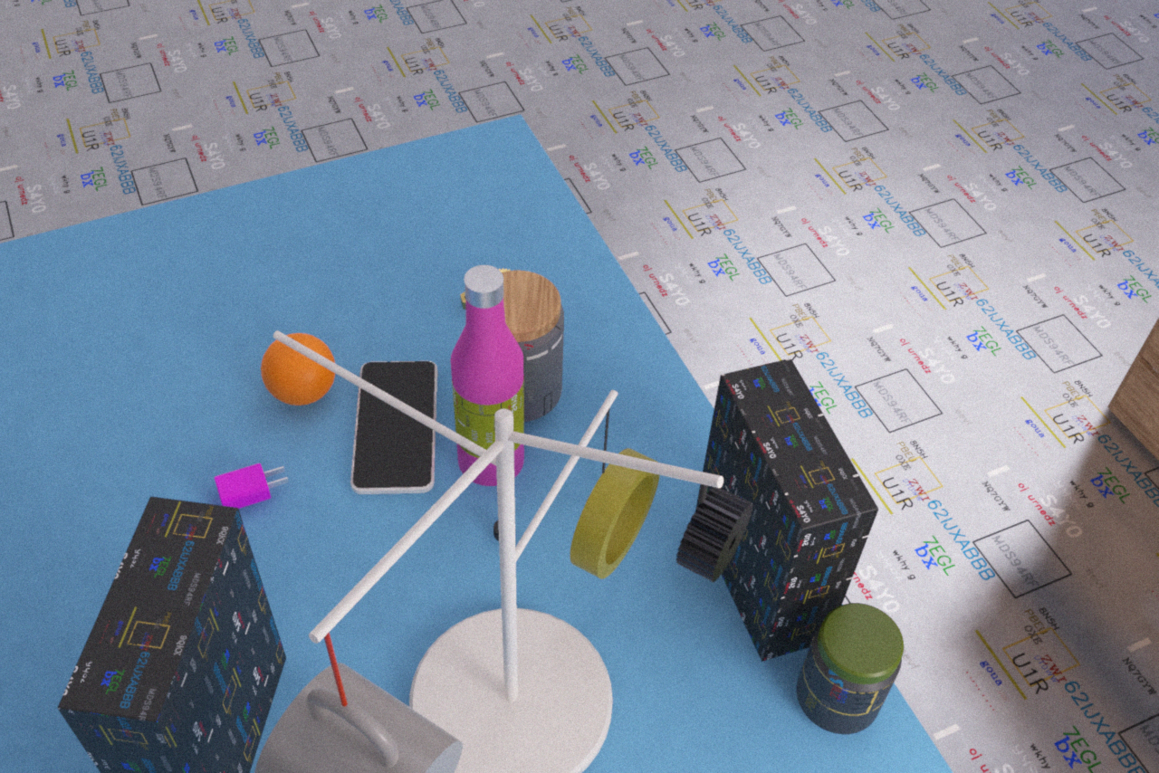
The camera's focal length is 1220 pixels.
Tell me the distance between the point at (767, 123) and the gear @ (713, 533).
1: 514.2 cm
2: 49.1 cm
3: 107.4 cm
4: 235.0 cm
Answer:
4
distance from the jar @ (850, 668) to the bottle @ (486, 372)?
1: 35.9 cm
2: 71.6 cm
3: 18.0 cm
4: 143.0 cm
Answer:
1
From this vantage point, how far off is the bottle @ (486, 372)?
1: 12.4 cm
2: 49.2 cm
3: 98.0 cm
4: 24.7 cm
Answer:
3
Which is nearer to us in this shot, the gear @ (713, 533) or the box @ (790, 503)?
1: the box
2: the gear
Answer:
2
From the camera's point of view, which is nearer: the jar @ (850, 668) or the point at (902, 672)?
1: the point at (902, 672)
2: the jar @ (850, 668)
Answer:
2
Quick one: the point at (910, 91) nearer the lens than the point at (846, 619)?
1: Yes
2: No
Answer:
2
Give me the depth of the point at (993, 378).
1: 235.6 cm
2: 473.3 cm
3: 333.9 cm
4: 166.2 cm
Answer:
1
